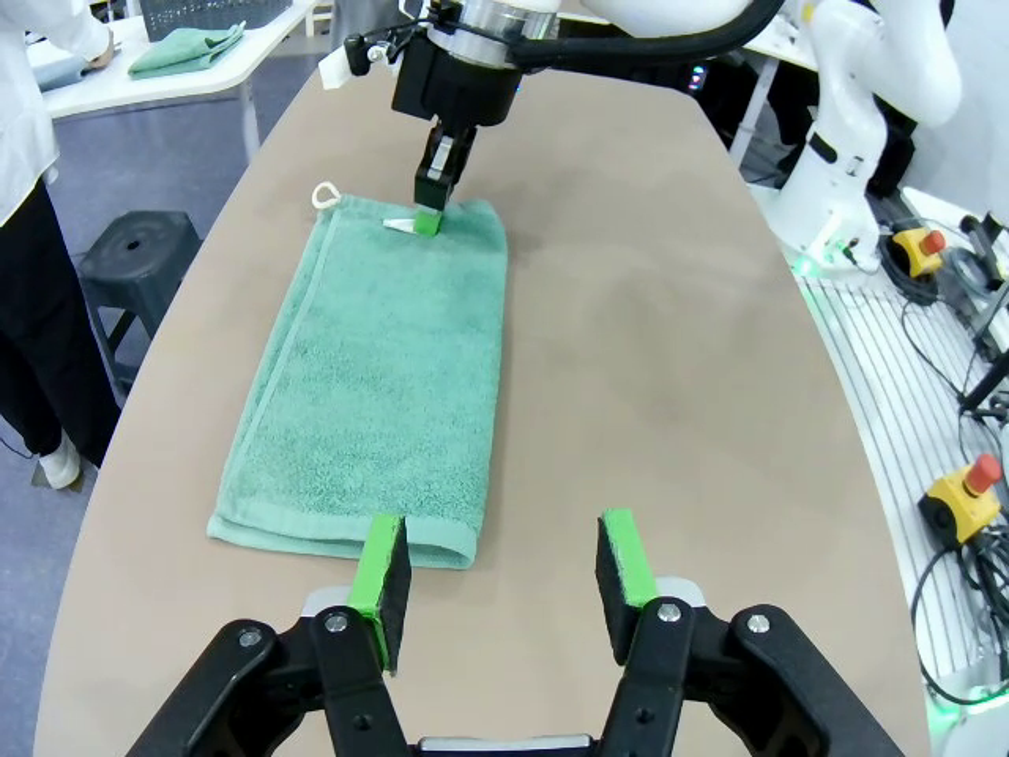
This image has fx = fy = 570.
Input: Out of the towel at (366, 421) and the grey stool at (131, 272), which is closer in?
Output: the towel
Input: Edge to edge, how wide is the towel at (366, 421) (cm)? No need to be exact.
Output: around 18 centimeters
